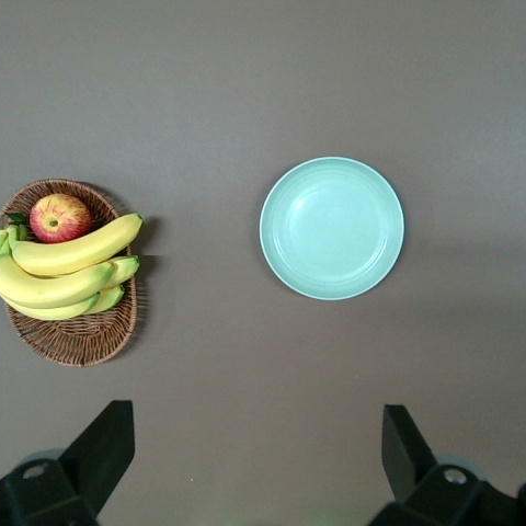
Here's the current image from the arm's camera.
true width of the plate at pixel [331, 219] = 7.8 in.
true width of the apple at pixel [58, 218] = 3.0 in.
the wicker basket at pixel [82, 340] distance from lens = 25.9 in.
